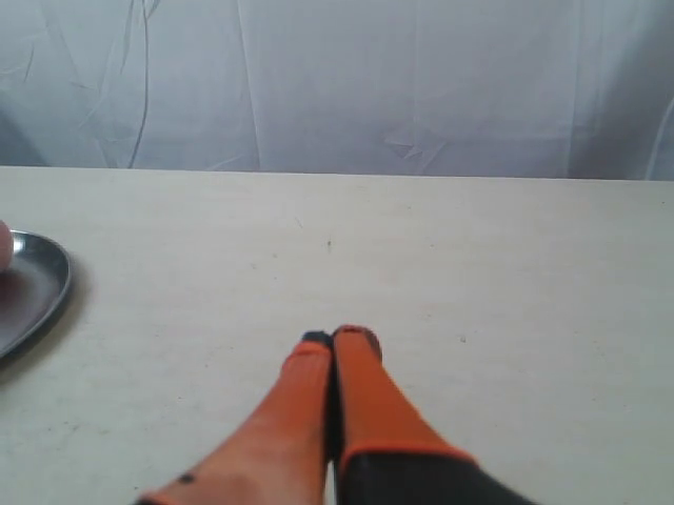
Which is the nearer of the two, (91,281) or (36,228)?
(91,281)

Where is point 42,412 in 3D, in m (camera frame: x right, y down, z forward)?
(-0.201, 0.125, 0.360)

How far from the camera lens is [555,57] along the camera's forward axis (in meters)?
0.675

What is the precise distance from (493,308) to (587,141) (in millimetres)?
401

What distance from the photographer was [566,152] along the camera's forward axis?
733 mm

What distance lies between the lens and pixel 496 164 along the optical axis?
0.764 m

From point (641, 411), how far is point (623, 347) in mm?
62

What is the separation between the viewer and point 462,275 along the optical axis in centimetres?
48.1

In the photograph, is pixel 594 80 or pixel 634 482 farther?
pixel 594 80

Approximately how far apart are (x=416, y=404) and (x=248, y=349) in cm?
13.6

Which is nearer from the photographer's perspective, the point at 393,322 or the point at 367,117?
the point at 393,322

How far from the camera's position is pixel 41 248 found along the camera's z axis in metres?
0.522

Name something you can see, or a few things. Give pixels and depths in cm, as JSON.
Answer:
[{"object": "plate", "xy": [37, 289], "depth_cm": 48.4}]

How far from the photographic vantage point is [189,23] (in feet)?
2.498

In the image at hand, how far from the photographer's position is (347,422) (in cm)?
8.4

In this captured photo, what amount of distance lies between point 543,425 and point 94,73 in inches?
32.06

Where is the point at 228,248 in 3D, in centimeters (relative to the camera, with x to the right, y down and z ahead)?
(-11.2, 1.8, 53.9)

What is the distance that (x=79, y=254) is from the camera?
0.542 metres
